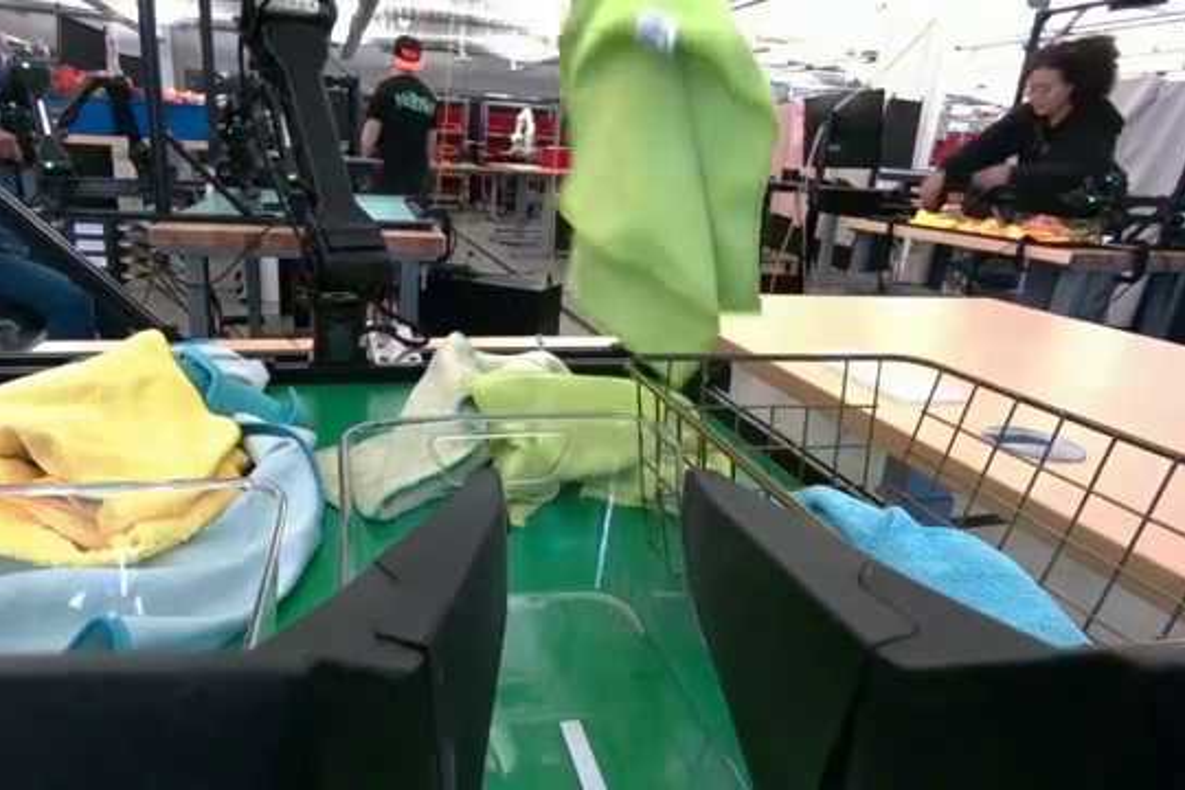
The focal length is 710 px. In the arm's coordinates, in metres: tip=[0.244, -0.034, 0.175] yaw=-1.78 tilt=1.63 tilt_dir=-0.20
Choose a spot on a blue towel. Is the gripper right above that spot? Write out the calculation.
Blue towel: at (935, 556)
Spot straight below the gripper: below the picture
Error right in the picture ≈ 0.176 m
Error up in the picture ≈ 0.176 m
Picture right, in the arm's axes = (cos(yaw), sin(yaw)) = (cos(-1.78), sin(-1.78)) = (-0.208, -0.978)
Picture up, in the arm's axes = (-sin(yaw), cos(yaw)) = (0.978, -0.208)
Move = error right · picture right + error up · picture up = 0.176 · (-0.208, -0.978) + 0.176 · (0.978, -0.208) = (0.136, -0.209) m
Target = tip + move = (0.244, -0.034) + (0.136, -0.209) = (0.380, -0.243) m
Distance to move = √(0.136² + (-0.209)²) = 0.249 m
Lined up (within 0.02 m)? 0.249 ≥ 0.02, so no
